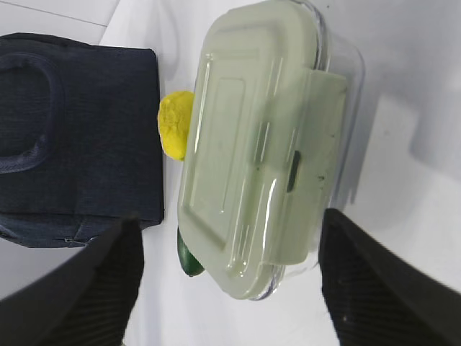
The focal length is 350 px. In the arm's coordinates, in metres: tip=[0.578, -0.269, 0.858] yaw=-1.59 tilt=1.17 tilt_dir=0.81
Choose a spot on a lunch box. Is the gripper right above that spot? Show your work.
Lunch box: pixel (259, 144)
Going straight down, the gripper lands at: (385, 236)
Offset right in the image: about -0.013 m
Offset up in the image: about 0.039 m
Image right, in the arm's axes = (cos(yaw), sin(yaw)) = (cos(-1.59), sin(-1.59)) = (-0.019, -1.000)
Image up, in the arm's axes = (-sin(yaw), cos(yaw)) = (1.000, -0.019)
Move = offset right * image right + offset up * image up = -0.013 * (-0.019, -1.000) + 0.039 * (1.000, -0.019) = (0.039, 0.012) m
Target = tip + move = (0.578, -0.269) + (0.039, 0.012) = (0.617, -0.257) m
Distance to move = sqrt(0.039^2 + 0.012^2) = 0.041 m
Lined up (within 0.02 m)? 0.041 >= 0.02, so no
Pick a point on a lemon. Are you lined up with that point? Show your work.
Lemon: pixel (174, 125)
Going straight down, the gripper lands at: (385, 236)
Offset right in the image: about -0.164 m
Offset up in the image: about 0.098 m
Image right, in the arm's axes = (cos(yaw), sin(yaw)) = (cos(-1.59), sin(-1.59)) = (-0.019, -1.000)
Image up, in the arm's axes = (-sin(yaw), cos(yaw)) = (1.000, -0.019)
Move = offset right * image right + offset up * image up = -0.164 * (-0.019, -1.000) + 0.098 * (1.000, -0.019) = (0.101, 0.162) m
Target = tip + move = (0.578, -0.269) + (0.101, 0.162) = (0.679, -0.107) m
Distance to move = sqrt(0.101^2 + 0.162^2) = 0.191 m
Lined up (within 0.02 m)? 0.191 >= 0.02, so no
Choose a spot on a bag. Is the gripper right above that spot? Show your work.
Bag: pixel (80, 130)
Going straight down, the gripper lands at: (385, 236)
Offset right in the image: about -0.275 m
Offset up in the image: about 0.116 m
Image right, in the arm's axes = (cos(yaw), sin(yaw)) = (cos(-1.59), sin(-1.59)) = (-0.019, -1.000)
Image up, in the arm's axes = (-sin(yaw), cos(yaw)) = (1.000, -0.019)
Move = offset right * image right + offset up * image up = -0.275 * (-0.019, -1.000) + 0.116 * (1.000, -0.019) = (0.121, 0.273) m
Target = tip + move = (0.578, -0.269) + (0.121, 0.273) = (0.699, 0.004) m
Distance to move = sqrt(0.121^2 + 0.273^2) = 0.299 m
Lined up (within 0.02 m)? 0.299 >= 0.02, so no
